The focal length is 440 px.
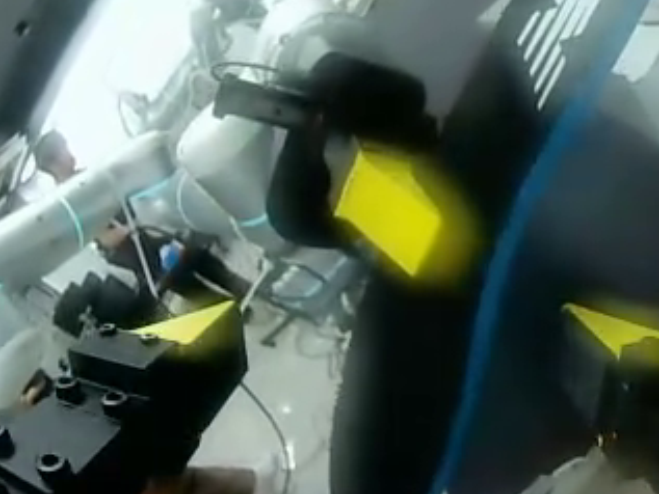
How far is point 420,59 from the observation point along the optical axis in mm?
947

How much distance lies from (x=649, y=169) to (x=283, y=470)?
1976 mm

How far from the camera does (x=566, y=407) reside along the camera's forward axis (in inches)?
12.94

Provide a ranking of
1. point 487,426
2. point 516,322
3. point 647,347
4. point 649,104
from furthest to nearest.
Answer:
point 516,322 > point 487,426 > point 649,104 > point 647,347

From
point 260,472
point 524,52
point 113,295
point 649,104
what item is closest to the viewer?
point 524,52

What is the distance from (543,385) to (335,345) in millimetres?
1724

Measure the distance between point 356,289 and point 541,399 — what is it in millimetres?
1725

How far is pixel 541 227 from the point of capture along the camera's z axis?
1.469 ft

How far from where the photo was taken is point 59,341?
3927 mm

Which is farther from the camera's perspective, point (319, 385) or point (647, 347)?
point (319, 385)

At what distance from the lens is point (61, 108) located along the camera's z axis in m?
3.847

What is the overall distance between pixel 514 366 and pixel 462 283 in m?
0.334

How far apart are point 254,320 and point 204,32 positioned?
196.3cm

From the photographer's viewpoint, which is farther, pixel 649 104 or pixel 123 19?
pixel 123 19

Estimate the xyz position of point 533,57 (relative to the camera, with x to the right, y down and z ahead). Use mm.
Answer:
(53, -49, 99)

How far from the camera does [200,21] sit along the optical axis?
131.1 cm

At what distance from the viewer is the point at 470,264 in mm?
114

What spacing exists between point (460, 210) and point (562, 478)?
17.4 centimetres

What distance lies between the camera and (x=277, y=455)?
197.5 cm

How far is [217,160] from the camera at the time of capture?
1.185 feet

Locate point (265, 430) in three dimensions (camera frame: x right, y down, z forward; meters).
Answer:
(-0.367, 0.986, 2.186)

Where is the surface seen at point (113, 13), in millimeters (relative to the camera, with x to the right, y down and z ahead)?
(-2280, -2142, 3562)

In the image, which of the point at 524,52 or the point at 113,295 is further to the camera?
the point at 113,295
